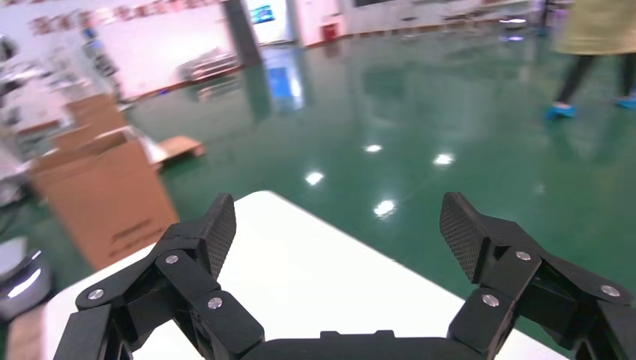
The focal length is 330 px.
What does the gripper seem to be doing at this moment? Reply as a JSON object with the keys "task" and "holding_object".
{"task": "hovering open over a bare white surface, with no clear task under way", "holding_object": false}
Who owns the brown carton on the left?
The photo can't show who owns the carton, so I can't tell.
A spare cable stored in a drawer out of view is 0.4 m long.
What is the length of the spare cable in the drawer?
It is 0.4 m long.
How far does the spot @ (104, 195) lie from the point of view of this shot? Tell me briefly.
Roughly 4.7 feet.
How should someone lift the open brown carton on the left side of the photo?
Support it from underneath with both hands, since its open flaps could bend or tear.
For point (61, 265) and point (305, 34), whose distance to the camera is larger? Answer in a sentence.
I think point (305, 34).
